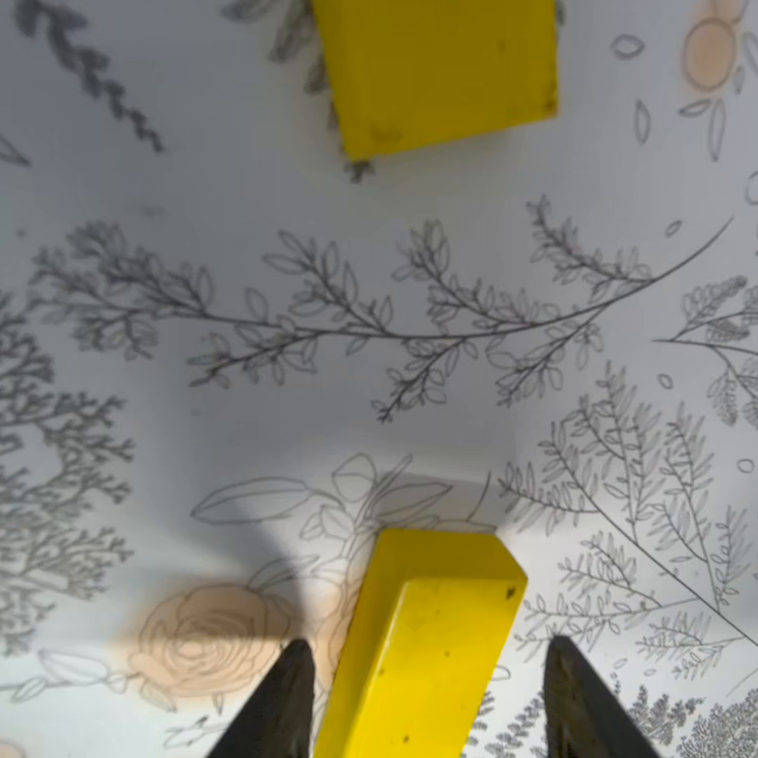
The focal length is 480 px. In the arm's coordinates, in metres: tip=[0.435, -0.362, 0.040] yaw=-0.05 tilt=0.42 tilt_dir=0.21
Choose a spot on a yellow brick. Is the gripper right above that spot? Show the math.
Yellow brick: pixel (420, 671)
Going straight down, the gripper lands at: (422, 658)
Error right in the image ≈ -0.001 m
Error up in the image ≈ 0.000 m
Image right, in the arm's axes = (cos(yaw), sin(yaw)) = (cos(-0.05), sin(-0.05)) = (0.999, -0.050)
Image up, in the arm's axes = (-sin(yaw), cos(yaw)) = (0.050, 0.999)
Move = error right * image right + error up * image up = -0.001 * (0.999, -0.050) + 0.000 * (0.050, 0.999) = (-0.001, 0.000) m
New position = tip + move = (0.435, -0.362) + (-0.001, 0.000) = (0.434, -0.362) m
Length of the move = sqrt((-0.001)^2 + 0.000^2) = 0.001 m
Lined up (within 0.02 m)? 0.001 < 0.02, so yes
